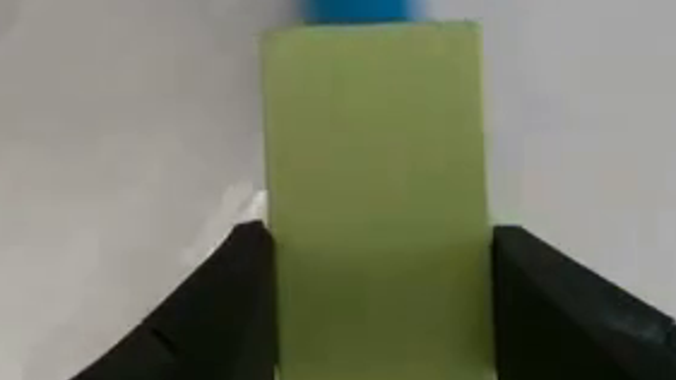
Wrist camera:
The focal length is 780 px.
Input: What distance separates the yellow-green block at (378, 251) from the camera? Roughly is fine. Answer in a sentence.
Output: It's 4 inches away.
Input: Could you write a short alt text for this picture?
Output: A robot gripper's dark fingers hold a yellow-green block above a pale surface.
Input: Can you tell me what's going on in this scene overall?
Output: Two dark gripper fingers are on either side of a plain yellow-green rectangular block, seemingly holding it. Behind it is a pale, whitish-grey surface, with a blurry blue object partly visible at the top edge.
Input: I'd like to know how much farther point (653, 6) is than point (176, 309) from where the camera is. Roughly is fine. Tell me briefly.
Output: Approximately 6 inches.
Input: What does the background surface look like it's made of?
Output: Hard to tell; something smooth and slightly shiny
